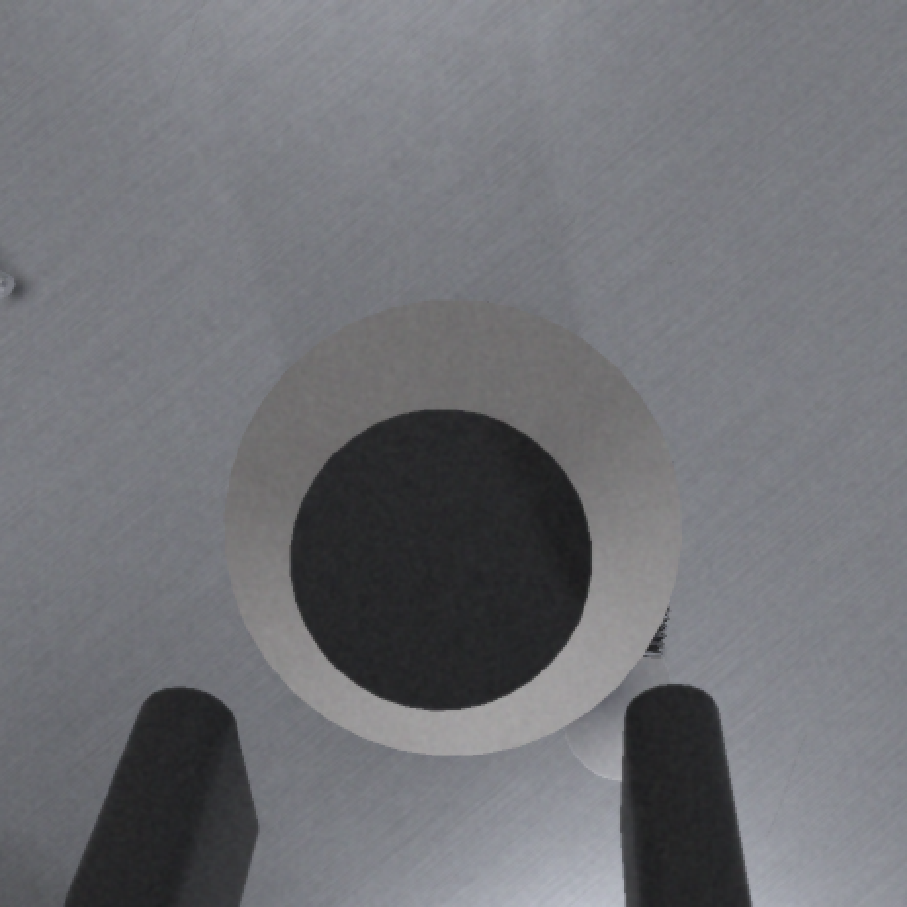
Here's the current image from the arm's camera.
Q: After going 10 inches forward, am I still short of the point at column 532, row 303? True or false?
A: false
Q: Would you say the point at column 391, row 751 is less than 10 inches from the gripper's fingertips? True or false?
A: true
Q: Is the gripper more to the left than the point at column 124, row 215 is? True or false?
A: false
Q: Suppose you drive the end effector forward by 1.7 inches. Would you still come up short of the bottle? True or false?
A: false
